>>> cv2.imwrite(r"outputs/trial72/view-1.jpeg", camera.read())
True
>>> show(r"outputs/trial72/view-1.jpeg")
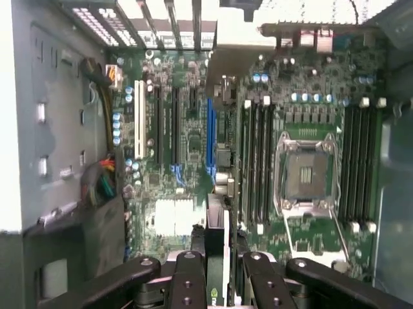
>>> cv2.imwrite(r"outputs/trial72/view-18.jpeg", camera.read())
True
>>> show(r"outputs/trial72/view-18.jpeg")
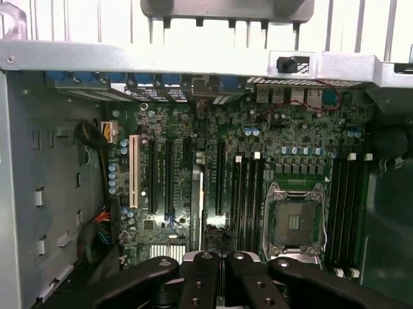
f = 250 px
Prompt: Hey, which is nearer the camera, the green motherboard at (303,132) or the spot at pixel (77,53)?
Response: It's the spot at pixel (77,53).

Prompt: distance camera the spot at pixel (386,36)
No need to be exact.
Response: The spot at pixel (386,36) sits about 32 centimeters away.

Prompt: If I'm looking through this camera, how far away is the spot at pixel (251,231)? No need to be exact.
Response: The depth is 32 centimeters.

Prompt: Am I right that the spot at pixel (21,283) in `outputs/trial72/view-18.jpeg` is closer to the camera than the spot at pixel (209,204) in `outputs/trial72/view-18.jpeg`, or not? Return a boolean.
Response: True

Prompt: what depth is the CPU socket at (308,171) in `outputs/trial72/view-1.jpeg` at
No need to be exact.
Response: Around 31 centimeters.

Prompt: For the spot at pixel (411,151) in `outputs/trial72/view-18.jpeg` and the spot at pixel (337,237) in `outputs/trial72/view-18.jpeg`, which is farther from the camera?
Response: Probably the spot at pixel (337,237) in `outputs/trial72/view-18.jpeg`.

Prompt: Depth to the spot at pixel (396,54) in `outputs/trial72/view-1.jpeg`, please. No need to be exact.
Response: The depth is 28 centimeters.

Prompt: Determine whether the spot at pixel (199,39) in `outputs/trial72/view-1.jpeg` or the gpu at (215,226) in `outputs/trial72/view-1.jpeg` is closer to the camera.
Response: The gpu at (215,226) in `outputs/trial72/view-1.jpeg`, by the look of it.

